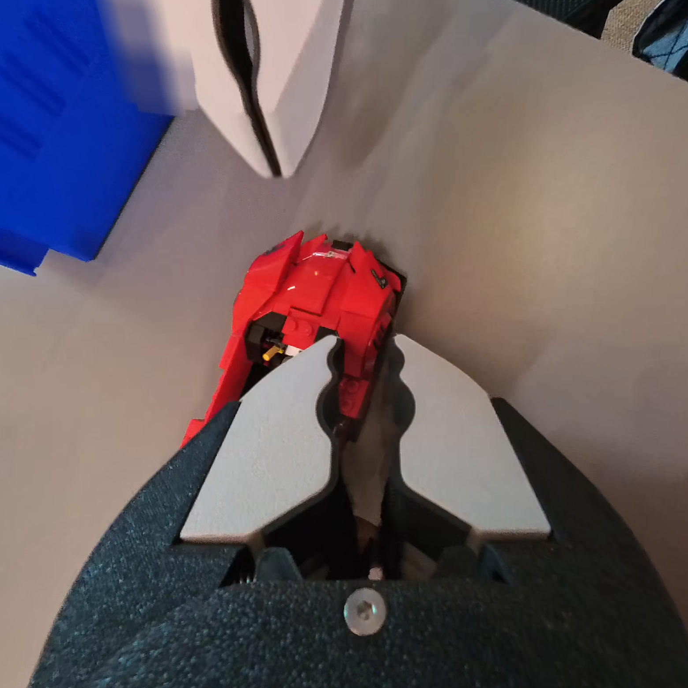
Q: How far from the camera would you say the point at (355,321) is? I need it in centimeters. Number only.
A: 14.5
Q: Which is the more distant of the point at (186,154) and the point at (632,87)?
A: point at (186,154)
Q: From the camera, how far is the point at (397,325)? I need it in centimeters. Number only.
A: 16.7
Q: How far into the scene is the point at (64,70), counting from the camera? I need it in centimeters. Number only.
A: 18.4
Q: What distance is there between the point at (148,264) and the point at (64,70)? I need it in centimeters. Number only.
A: 9.1
